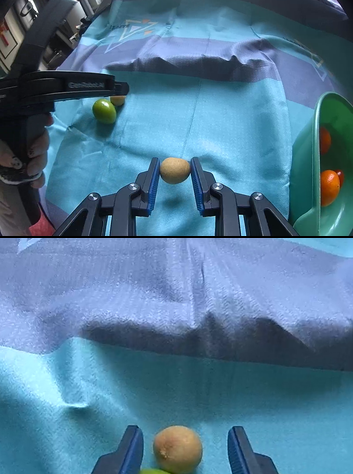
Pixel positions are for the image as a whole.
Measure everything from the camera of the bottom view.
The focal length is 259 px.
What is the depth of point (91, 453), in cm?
11.7
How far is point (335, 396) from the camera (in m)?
0.166
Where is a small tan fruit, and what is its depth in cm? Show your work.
Pixel: (178, 449)
Opposite edges: (153, 450), (202, 450)
Size in pixels = 202 - 153 = 49 px
True size ≈ 2.5 cm
Depth = focal length × true size / size in pixels = 259 × 2.5 / 49 = 13.2 cm
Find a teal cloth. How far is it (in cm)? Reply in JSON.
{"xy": [20, 430], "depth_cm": 10.8}
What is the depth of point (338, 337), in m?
0.157
